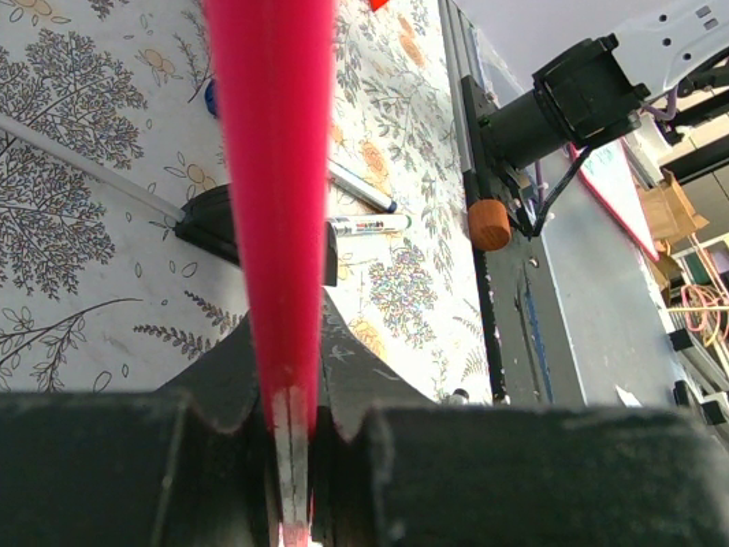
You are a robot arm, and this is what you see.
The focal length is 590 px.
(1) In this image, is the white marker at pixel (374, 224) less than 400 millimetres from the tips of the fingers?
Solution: yes
